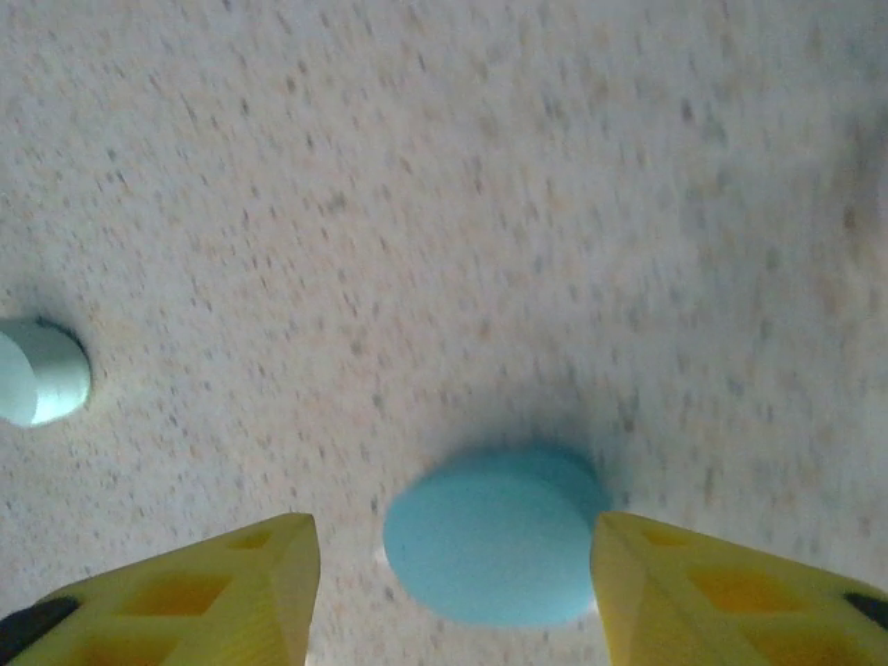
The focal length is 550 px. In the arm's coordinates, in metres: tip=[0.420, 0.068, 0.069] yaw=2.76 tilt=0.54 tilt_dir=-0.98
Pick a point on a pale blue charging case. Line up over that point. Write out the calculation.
Pale blue charging case: pixel (489, 537)
Where the gripper would land: (526, 460)
Offset right in the picture ~ -0.008 m
Offset up in the picture ~ -0.018 m
Picture right, in the arm's axes = (cos(yaw), sin(yaw)) = (cos(2.76), sin(2.76)) = (-0.928, 0.372)
Picture up, in the arm's axes = (-sin(yaw), cos(yaw)) = (-0.372, -0.928)
Move = offset right * picture right + offset up * picture up = -0.008 * (-0.928, 0.372) + (-0.018) * (-0.372, -0.928) = (0.014, 0.014) m
Goal = tip + move = (0.420, 0.068) + (0.014, 0.014) = (0.434, 0.082) m
Distance to move = sqrt(0.014**2 + 0.014**2) = 0.01980 m
Lined up before moving (within 0.02 m)? 0.01980 < 0.02, so yes
